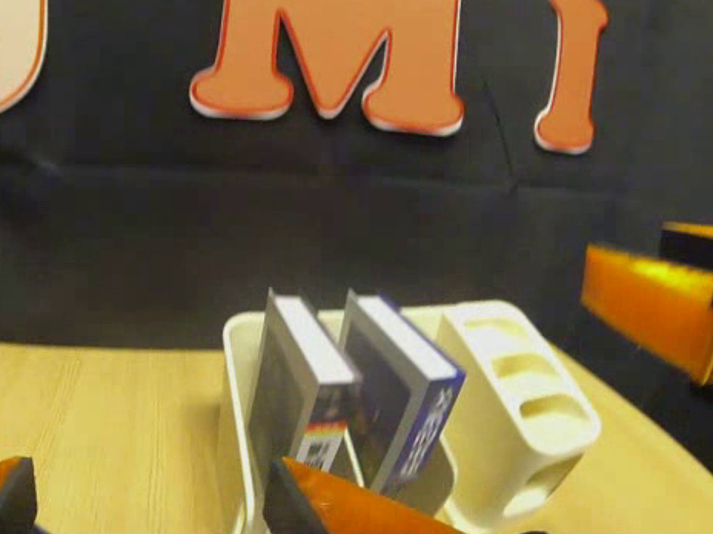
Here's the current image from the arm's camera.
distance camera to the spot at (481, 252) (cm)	77
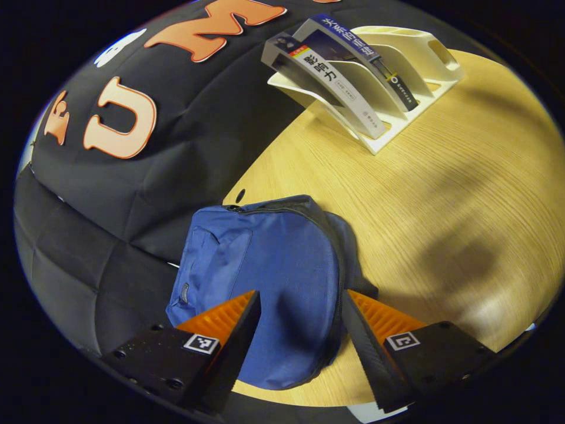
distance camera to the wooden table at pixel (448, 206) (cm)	14
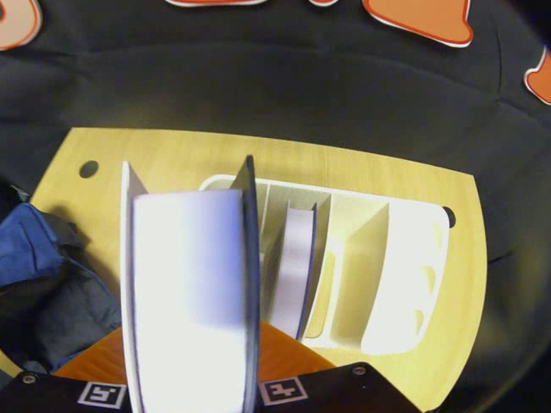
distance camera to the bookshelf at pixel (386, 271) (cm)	34
